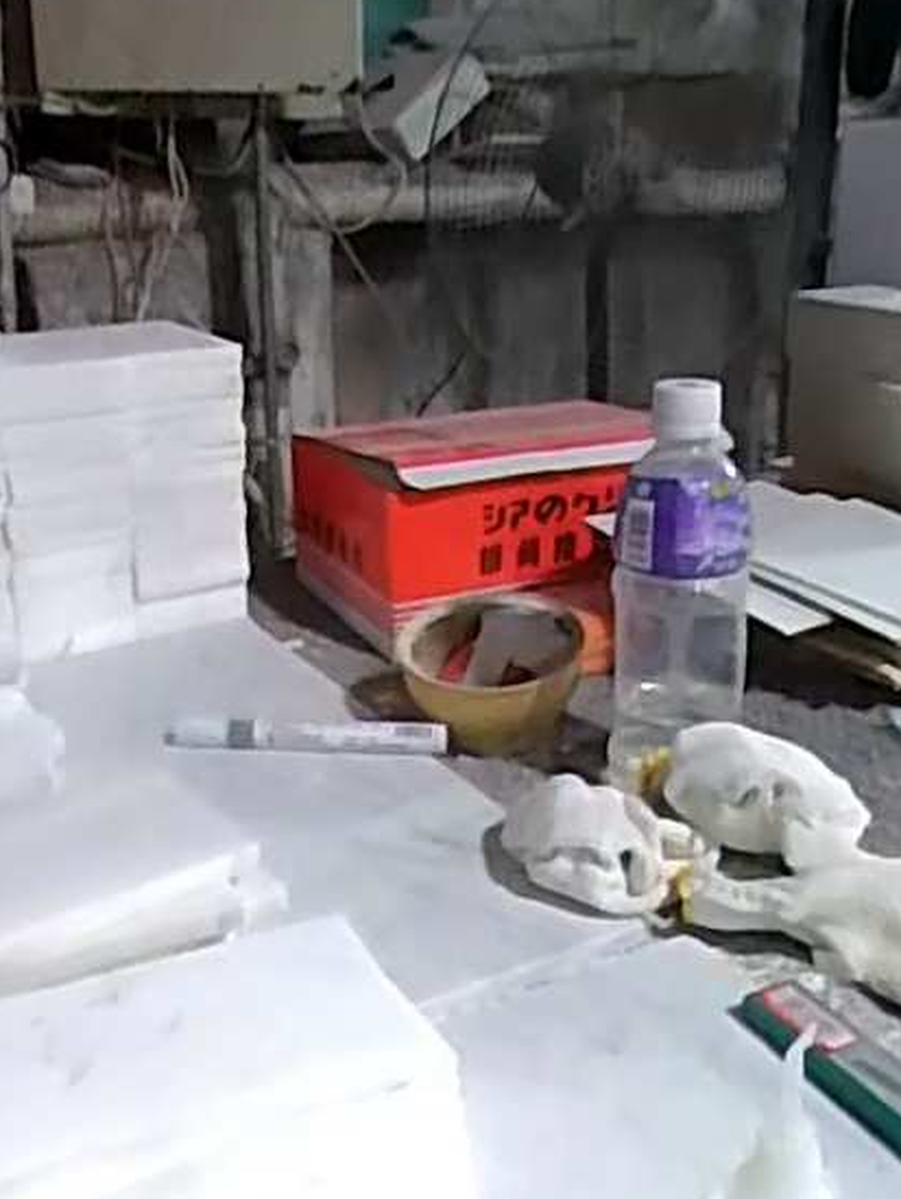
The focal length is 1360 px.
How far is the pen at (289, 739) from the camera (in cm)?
70.5
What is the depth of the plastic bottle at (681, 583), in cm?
63.6
